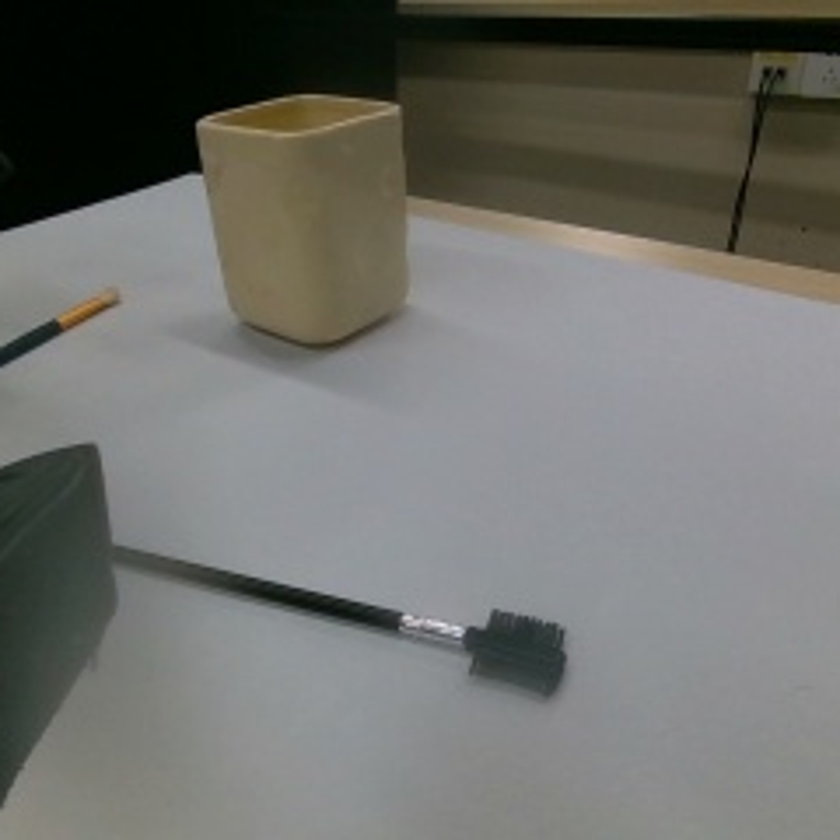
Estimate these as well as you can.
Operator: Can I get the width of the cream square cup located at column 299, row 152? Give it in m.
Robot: Just about 0.096 m.
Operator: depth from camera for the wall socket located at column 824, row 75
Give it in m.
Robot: It's roughly 1.230 m from the lens.
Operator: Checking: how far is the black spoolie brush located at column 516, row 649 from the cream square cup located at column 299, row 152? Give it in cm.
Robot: It comes to 23.4 cm.
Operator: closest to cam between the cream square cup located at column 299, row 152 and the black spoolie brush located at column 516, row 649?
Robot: It looks like the black spoolie brush is nearer.
